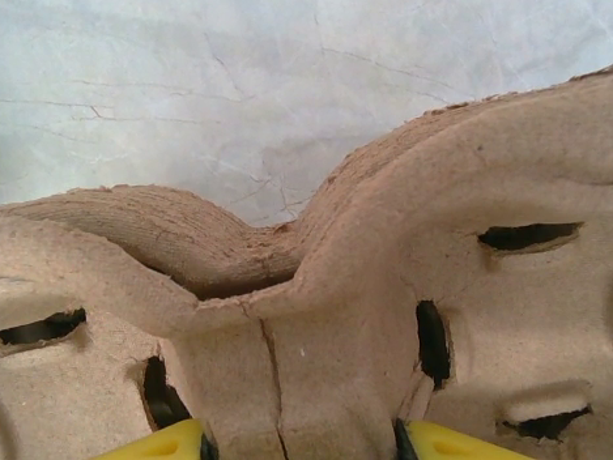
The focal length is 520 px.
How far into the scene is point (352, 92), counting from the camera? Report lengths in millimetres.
213 millimeters
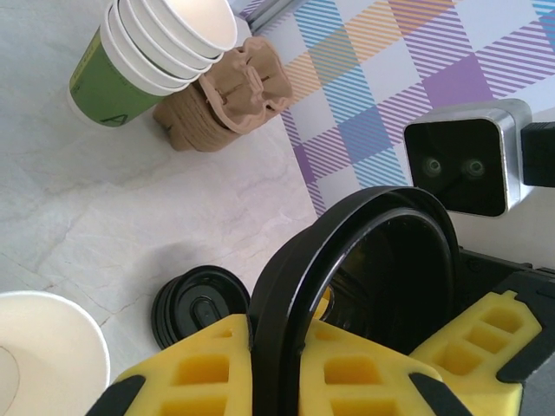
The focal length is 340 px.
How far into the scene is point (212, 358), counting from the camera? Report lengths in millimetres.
69 millimeters
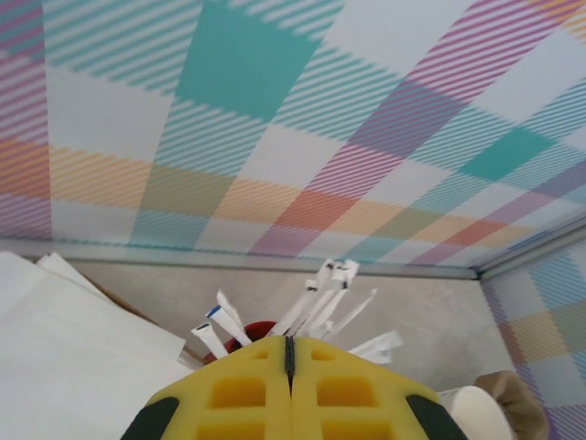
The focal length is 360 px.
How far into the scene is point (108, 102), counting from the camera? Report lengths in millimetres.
283 millimeters
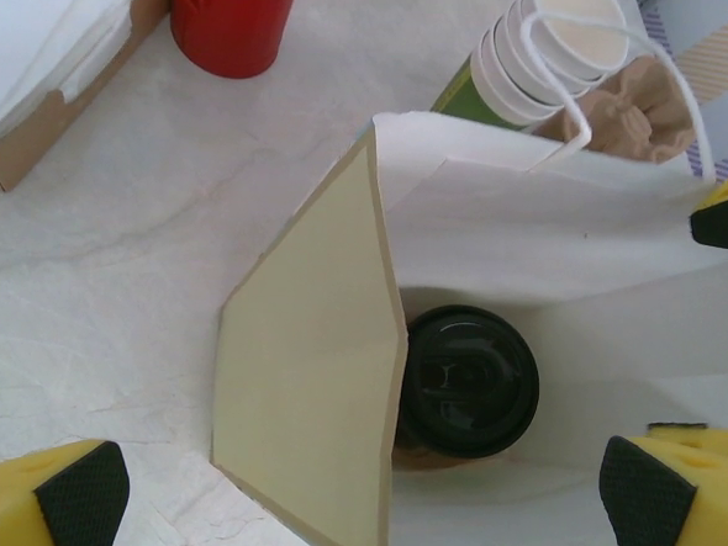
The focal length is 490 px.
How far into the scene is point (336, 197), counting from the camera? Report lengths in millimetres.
146 millimeters
